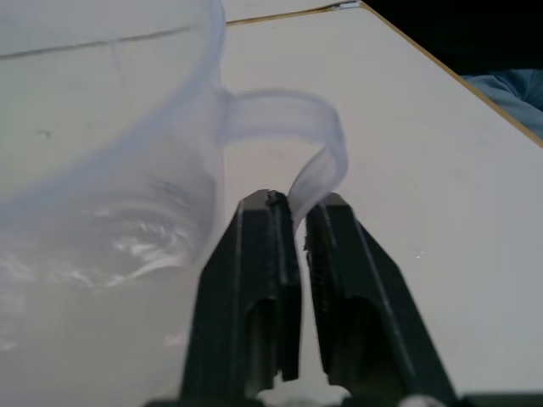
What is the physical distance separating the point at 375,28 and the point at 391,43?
1.18 inches

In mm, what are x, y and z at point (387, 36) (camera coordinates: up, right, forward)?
(150, 105, 300)

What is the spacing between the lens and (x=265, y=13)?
11.59 inches

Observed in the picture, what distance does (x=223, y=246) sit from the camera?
2.69 inches

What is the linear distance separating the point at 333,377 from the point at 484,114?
228mm

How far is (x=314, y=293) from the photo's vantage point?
7.3 cm

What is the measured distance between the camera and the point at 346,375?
0.067 meters

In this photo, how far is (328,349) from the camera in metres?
0.069

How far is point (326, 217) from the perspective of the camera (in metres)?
0.072

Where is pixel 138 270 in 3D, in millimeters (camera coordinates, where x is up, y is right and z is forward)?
(-28, -54, 135)

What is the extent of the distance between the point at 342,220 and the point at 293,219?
12 millimetres

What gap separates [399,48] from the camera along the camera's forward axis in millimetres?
285

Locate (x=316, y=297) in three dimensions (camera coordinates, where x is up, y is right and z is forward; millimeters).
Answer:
(-21, 10, 71)

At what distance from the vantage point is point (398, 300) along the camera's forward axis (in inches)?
2.44

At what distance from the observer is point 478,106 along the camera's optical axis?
0.233 metres
